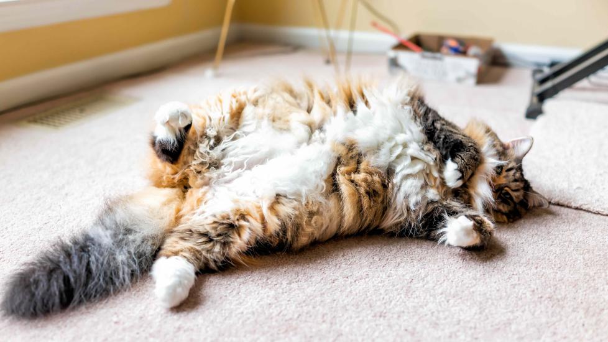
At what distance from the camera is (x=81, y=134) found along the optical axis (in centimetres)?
206

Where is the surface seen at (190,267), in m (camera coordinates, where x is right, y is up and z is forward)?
(-0.29, -0.24, 1.13)

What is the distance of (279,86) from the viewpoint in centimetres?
154

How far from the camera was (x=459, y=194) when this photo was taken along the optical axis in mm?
1416

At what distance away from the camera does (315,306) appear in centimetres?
109

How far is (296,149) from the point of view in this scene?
1.37 metres

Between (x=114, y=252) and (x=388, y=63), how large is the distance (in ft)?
7.69

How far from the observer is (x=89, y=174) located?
5.67 ft

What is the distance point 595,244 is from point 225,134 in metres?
1.18

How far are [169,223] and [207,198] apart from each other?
0.13 meters

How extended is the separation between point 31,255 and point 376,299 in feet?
3.16

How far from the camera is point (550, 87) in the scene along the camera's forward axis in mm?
2369

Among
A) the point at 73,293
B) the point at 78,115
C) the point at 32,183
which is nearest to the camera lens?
the point at 73,293

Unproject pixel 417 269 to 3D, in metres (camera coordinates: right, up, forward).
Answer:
(0.32, -0.27, 1.24)

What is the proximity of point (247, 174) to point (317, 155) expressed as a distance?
22cm

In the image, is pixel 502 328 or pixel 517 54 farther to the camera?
pixel 517 54

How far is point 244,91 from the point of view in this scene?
4.88 feet

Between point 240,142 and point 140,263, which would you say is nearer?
point 140,263

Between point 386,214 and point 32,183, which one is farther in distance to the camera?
point 32,183

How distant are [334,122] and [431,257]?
503 mm

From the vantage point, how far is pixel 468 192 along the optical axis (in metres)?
1.43

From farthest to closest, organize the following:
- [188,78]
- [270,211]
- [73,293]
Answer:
[188,78], [270,211], [73,293]

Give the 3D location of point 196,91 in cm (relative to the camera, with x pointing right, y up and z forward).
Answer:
(-63, 47, 262)
